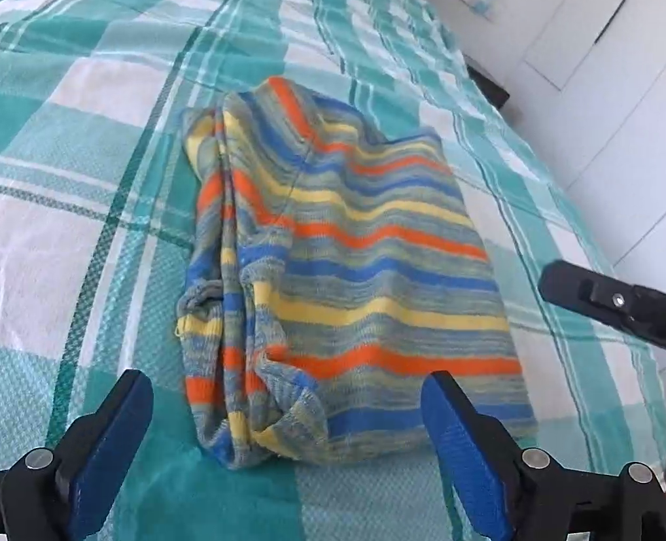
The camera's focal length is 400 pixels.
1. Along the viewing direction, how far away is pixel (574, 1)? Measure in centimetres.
136.1 centimetres.
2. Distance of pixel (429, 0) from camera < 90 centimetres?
No.
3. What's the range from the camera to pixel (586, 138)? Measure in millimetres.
1298 millimetres.
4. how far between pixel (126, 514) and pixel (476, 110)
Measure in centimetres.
81.0 centimetres.
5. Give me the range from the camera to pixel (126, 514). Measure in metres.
0.104 metres.
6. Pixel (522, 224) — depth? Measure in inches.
15.9 inches.
